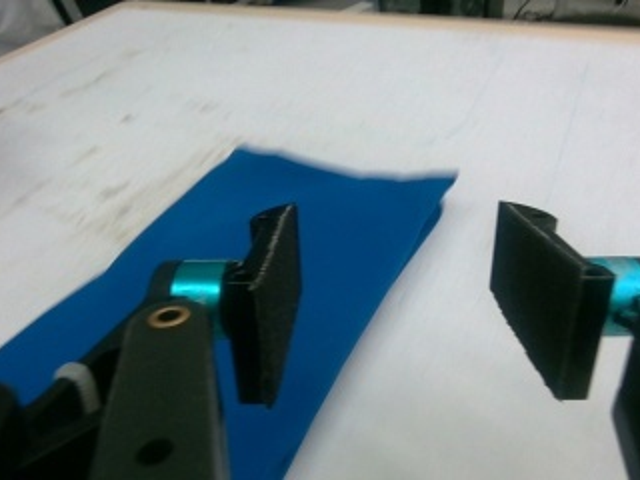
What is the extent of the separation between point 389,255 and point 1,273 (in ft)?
0.811

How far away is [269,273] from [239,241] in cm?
18.6

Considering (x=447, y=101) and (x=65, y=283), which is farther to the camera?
(x=447, y=101)

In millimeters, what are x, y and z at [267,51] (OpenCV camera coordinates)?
(-57, -207, 479)

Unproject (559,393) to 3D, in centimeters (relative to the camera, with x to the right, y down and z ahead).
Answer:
(4.6, 2.9, 8.0)

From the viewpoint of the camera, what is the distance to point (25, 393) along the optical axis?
0.720 feet

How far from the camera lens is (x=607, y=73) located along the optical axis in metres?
0.334

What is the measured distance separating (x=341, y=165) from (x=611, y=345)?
0.645 ft

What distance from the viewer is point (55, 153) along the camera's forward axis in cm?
39.5

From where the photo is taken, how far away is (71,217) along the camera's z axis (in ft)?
1.053

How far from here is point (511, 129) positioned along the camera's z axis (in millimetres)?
303

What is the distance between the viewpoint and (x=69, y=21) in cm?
181.2

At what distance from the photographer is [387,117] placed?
13.48 inches

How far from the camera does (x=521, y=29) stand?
417mm

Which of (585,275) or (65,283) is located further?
(65,283)

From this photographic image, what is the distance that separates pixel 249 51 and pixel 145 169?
0.215 m

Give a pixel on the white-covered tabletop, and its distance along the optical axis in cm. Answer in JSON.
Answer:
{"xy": [579, 121], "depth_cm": 29.6}

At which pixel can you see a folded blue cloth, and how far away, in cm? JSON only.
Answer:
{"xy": [351, 231], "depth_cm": 24.8}

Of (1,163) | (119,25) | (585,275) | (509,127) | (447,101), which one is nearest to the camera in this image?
(585,275)
